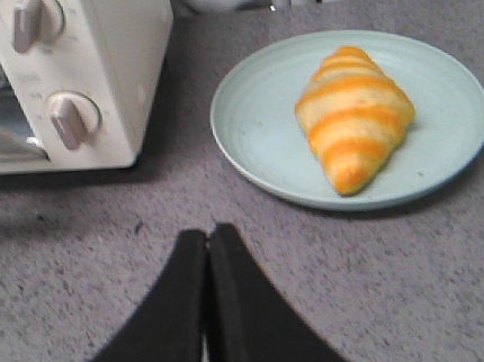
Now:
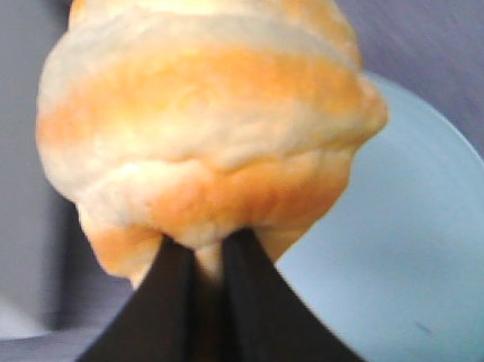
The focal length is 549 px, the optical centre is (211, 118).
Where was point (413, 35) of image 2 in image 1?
[430, 25]
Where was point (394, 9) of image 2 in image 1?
[416, 12]
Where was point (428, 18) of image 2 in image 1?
[442, 16]
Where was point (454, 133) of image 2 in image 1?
[454, 61]
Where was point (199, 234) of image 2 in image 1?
moved
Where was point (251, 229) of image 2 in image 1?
on the gripper
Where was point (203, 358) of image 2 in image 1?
on the gripper
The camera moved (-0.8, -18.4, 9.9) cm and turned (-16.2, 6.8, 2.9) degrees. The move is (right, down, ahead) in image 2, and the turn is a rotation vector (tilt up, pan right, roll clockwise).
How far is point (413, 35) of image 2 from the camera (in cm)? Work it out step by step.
In image 1: (430, 25)
Lens distortion: small
With the camera's turn undone = (430, 25) rotated by (16.2, -6.8, -2.9) degrees = (365, -150)
Shift in y = -150 − 35 = -185 px
Pixels from centre = -150 − 118 = -268 px
Depth = (focal length × move down − pixels from centre × move ahead) / shift = (549 × (-18.4) − (-268) × 9.9) / (-185) = (-10101.6 − (-2653.2)) / (-185) = -7448.4 / (-185) = 40.3 cm
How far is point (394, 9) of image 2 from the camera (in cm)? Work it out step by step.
In image 1: (416, 12)
Lens distortion: small
With the camera's turn undone = (416, 12) rotated by (16.2, -6.8, -2.9) degrees = (351, -165)
Shift in y = -165 − 9 = -174 px
Pixels from centre = -165 − 118 = -283 px
Depth = (focal length × move down − pixels from centre × move ahead) / shift = (549 × (-18.4) − (-283) × 9.9) / (-174) = (-10101.6 − (-2801.7)) / (-174) = -7299.9 / (-174) = 42.0 cm
